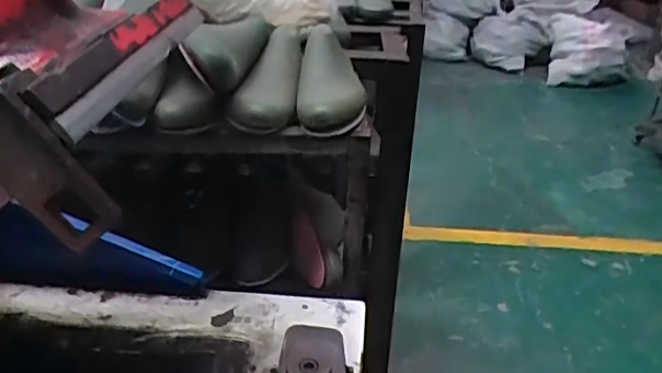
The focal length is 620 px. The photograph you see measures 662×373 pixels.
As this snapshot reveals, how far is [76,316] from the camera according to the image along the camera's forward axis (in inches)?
30.48

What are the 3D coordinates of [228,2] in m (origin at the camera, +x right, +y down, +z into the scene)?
(-0.149, -0.267, 0.902)

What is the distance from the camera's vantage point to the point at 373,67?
40.02 inches

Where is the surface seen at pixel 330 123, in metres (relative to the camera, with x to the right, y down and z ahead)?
(-0.001, -0.079, 0.784)

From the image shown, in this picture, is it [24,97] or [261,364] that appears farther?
[261,364]

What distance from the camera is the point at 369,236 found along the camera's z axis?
140.8 cm

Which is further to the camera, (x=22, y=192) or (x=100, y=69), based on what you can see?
(x=100, y=69)

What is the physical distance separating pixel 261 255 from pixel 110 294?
0.216 metres

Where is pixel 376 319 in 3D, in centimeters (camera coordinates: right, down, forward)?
(11.7, 34.1, 159.4)

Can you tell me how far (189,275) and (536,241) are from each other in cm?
217.1

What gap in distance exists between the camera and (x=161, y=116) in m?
0.746

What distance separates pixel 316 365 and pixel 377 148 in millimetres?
677

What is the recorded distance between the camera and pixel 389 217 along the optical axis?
136.9 cm

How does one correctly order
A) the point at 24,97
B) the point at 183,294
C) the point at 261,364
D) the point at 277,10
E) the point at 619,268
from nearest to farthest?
the point at 24,97, the point at 261,364, the point at 183,294, the point at 277,10, the point at 619,268

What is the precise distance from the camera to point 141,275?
2.647 feet

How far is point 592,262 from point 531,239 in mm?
262

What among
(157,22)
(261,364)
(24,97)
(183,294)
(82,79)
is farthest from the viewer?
(183,294)

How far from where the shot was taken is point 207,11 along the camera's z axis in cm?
94.8

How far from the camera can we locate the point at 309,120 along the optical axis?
31.20 inches

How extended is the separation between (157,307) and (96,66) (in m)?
0.474

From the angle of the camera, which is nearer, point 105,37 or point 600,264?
point 105,37

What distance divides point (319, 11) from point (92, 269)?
1.719ft

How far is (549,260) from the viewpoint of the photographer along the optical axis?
8.584ft
